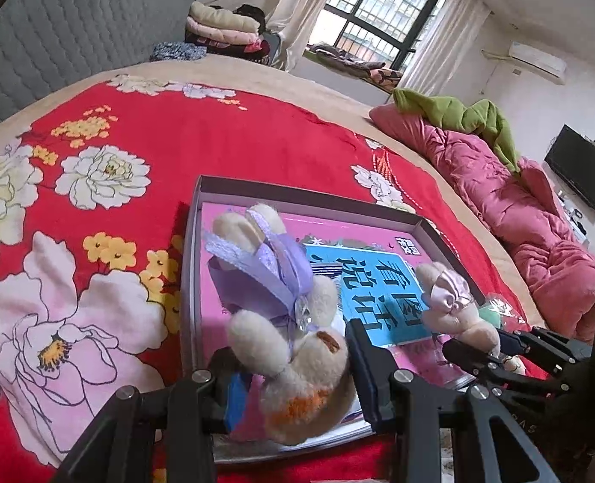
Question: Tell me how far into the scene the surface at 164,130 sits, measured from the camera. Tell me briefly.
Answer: Estimated at 11.9 inches.

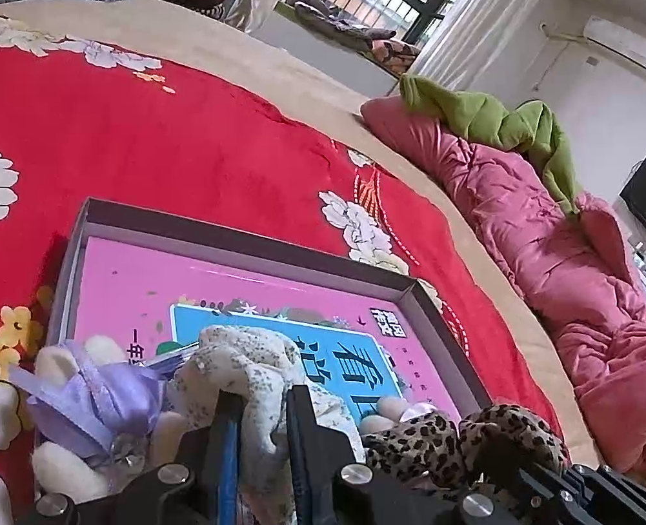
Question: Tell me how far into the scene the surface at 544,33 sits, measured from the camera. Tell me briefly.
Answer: Estimated at 106.5 inches.

